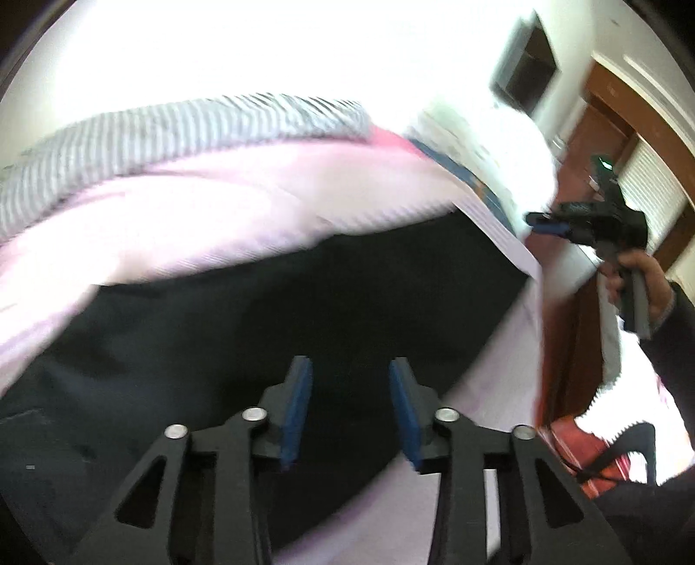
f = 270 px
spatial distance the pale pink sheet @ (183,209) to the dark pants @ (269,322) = 196mm.
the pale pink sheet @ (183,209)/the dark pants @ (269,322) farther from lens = The pale pink sheet.
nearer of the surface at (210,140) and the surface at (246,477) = The surface at (246,477).
